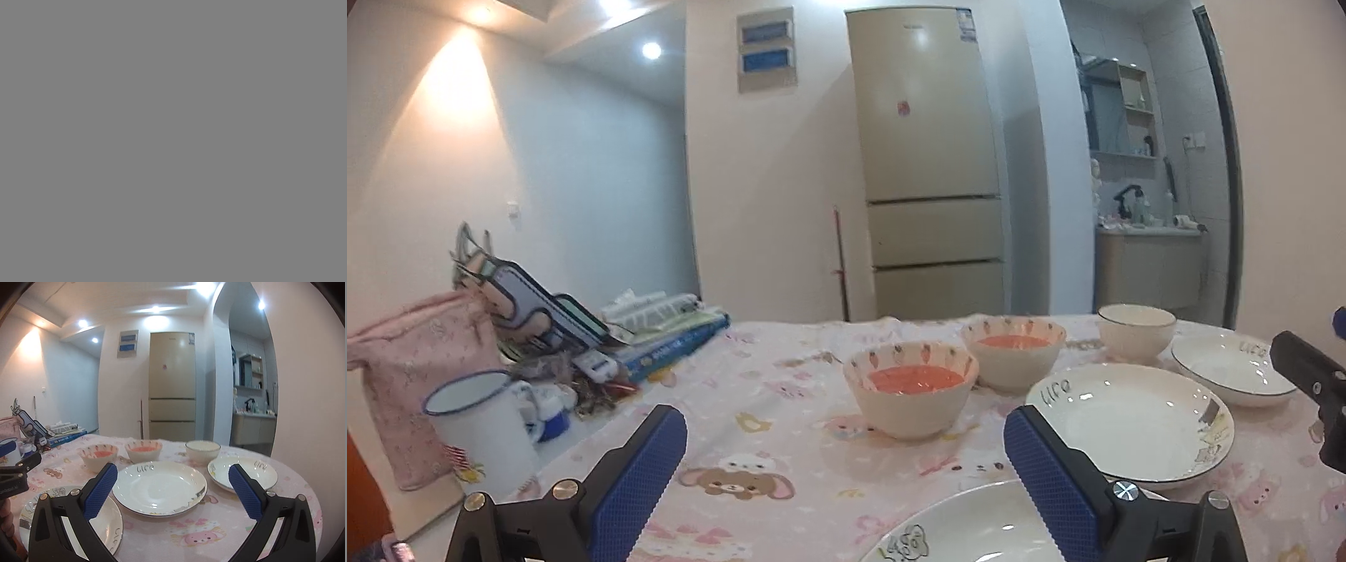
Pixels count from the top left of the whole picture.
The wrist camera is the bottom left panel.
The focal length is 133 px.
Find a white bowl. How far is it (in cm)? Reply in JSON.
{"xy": [202, 452], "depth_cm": 37.3}
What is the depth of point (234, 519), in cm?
17.5
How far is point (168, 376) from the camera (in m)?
1.367
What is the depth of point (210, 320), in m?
1.357
